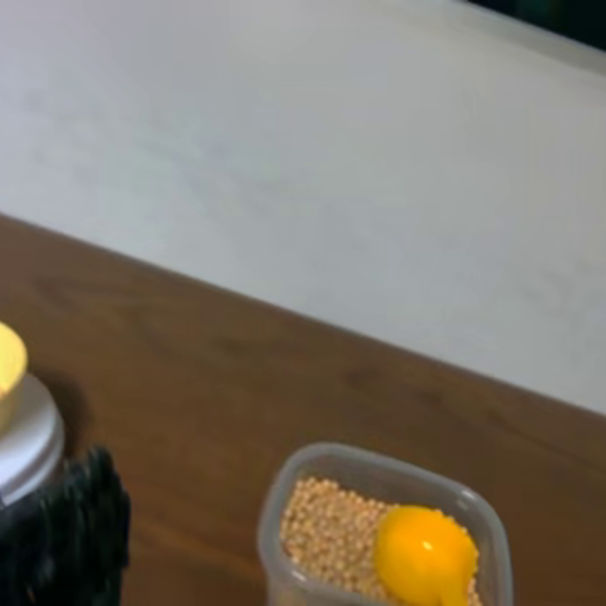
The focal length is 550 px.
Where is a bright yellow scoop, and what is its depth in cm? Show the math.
Position in the image: (426, 549)
Edge pixels: (374, 556), (477, 556)
Size in the image = 477 - 374 = 103 px
Physical size: about 6.6 cm
Depth = focal length * physical size / size in the image = 550 * 6.6 / 103 = 35.2 cm
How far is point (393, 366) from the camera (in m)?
0.63
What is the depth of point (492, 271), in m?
0.62
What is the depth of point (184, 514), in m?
0.39
